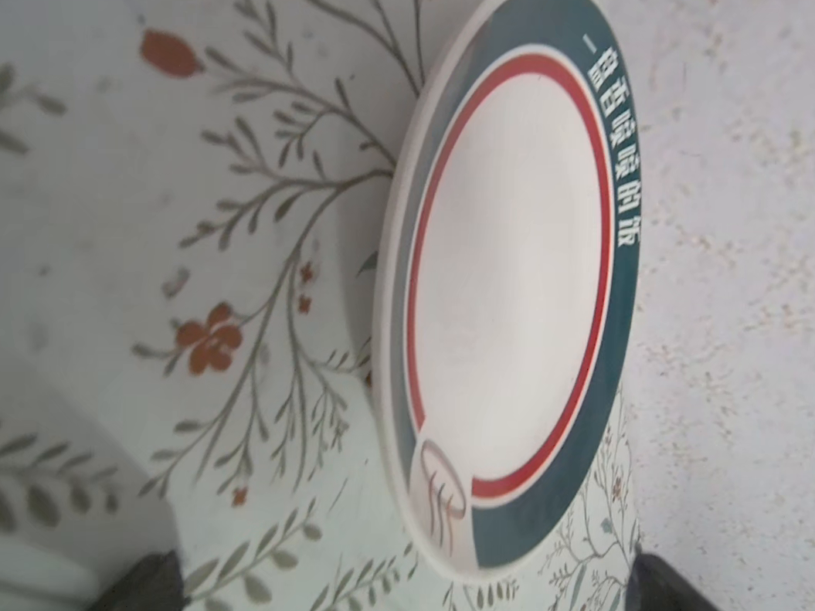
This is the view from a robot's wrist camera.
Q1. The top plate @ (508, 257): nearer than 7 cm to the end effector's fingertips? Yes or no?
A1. no

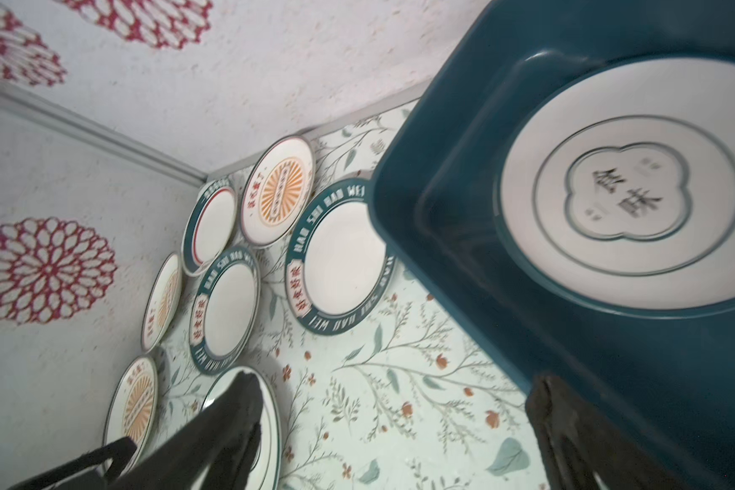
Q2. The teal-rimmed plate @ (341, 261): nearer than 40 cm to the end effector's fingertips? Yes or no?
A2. yes

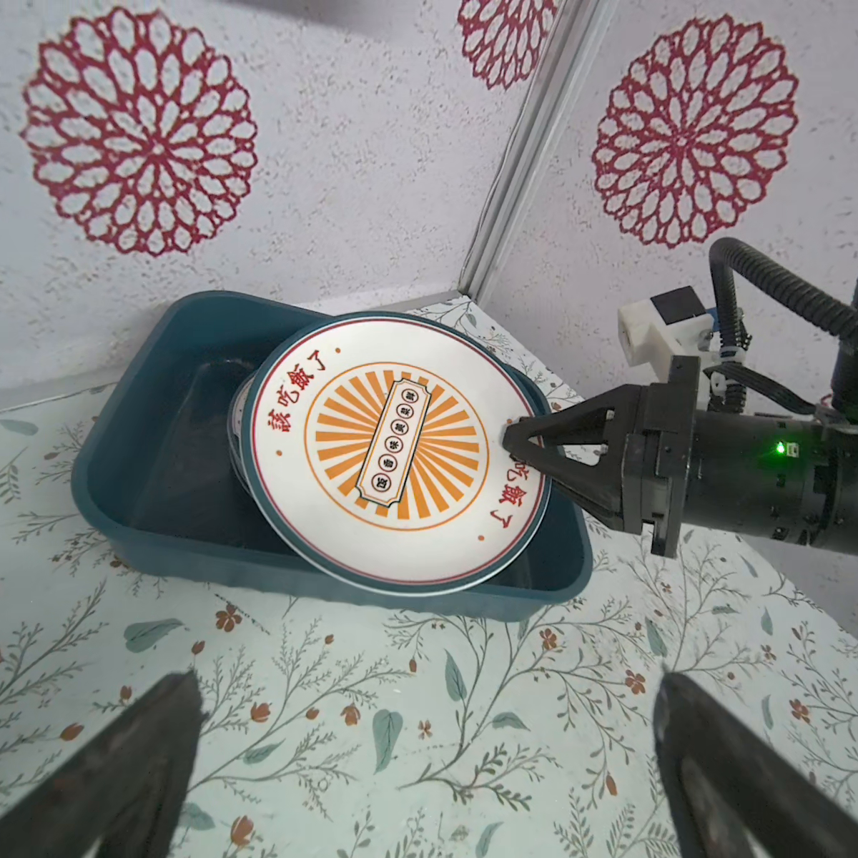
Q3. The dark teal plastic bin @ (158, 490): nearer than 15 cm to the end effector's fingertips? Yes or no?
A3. no

